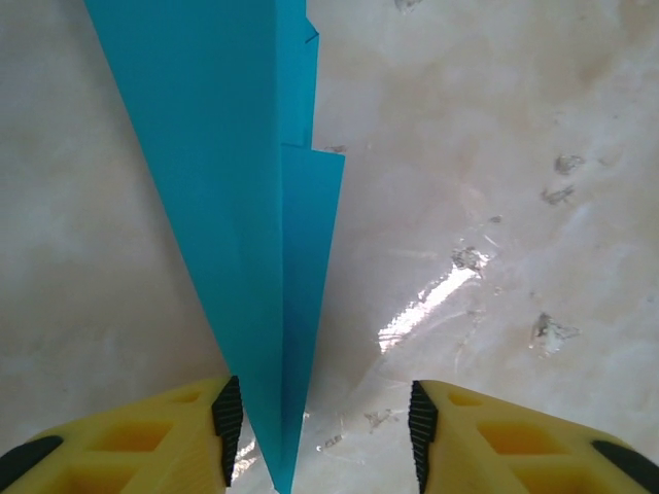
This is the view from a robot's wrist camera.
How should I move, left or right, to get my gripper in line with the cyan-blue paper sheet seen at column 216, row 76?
Left, I think.
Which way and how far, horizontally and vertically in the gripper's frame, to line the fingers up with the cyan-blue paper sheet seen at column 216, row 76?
It's 2.6 cm to the left and 6.7 cm up.
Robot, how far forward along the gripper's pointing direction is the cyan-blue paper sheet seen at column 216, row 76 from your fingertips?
About 3.2 cm.
